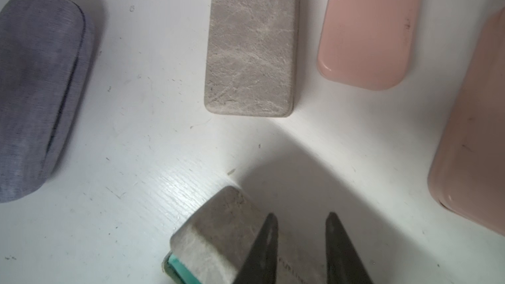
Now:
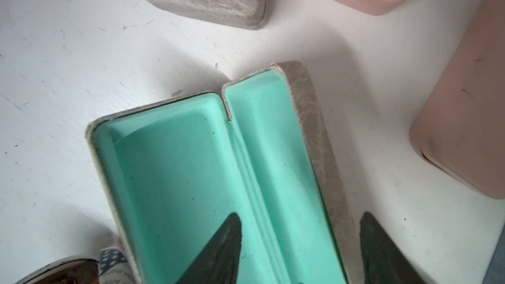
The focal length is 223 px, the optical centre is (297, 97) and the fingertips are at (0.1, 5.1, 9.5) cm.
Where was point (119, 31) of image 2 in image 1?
[187, 130]
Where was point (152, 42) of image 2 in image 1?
[211, 135]
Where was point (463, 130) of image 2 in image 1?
[471, 180]
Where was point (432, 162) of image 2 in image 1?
[450, 209]
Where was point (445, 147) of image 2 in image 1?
[458, 197]
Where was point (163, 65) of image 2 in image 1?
[220, 151]
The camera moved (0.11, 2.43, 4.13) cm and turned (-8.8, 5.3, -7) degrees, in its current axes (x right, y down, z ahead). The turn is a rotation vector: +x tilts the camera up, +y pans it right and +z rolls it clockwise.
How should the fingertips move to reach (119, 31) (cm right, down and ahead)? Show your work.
In image 1: (187, 130)
Lens distortion: small, but non-square pixels can throw off triangulation
Depth ≈ 14.3 cm
Right of the camera ≈ -11.5 cm
Down from the camera ≈ -4.0 cm
Offset = (right, down, depth) - fingertips = (-11.5, -4.0, 14.3) - (0.1, 5.1, 9.5) = (-11.6, -9.1, 4.8) cm
Would closing now pinch that exact spot? no
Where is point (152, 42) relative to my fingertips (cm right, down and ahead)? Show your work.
In image 1: (211, 135)
Lens distortion: small, but non-square pixels can throw off triangulation
Depth ≈ 14.5 cm
Right of the camera ≈ -9.4 cm
Down from the camera ≈ -3.3 cm
Offset = (right, down, depth) - fingertips = (-9.4, -3.3, 14.5) - (0.1, 5.1, 9.5) = (-9.5, -8.4, 5.0) cm
Would closing now pinch that exact spot? no
